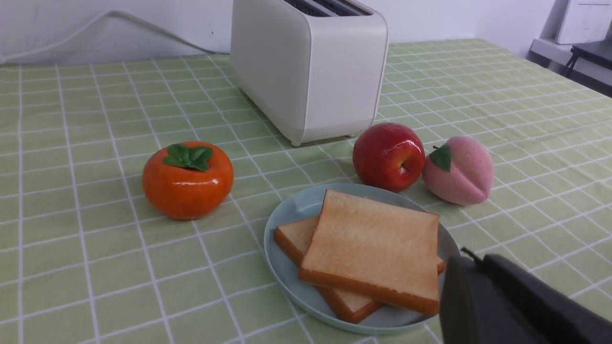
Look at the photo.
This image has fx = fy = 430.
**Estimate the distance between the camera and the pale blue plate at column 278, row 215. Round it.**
16 inches, roughly.

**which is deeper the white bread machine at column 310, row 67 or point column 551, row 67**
That's point column 551, row 67.

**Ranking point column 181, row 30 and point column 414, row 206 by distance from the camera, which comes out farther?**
Looks like point column 181, row 30.

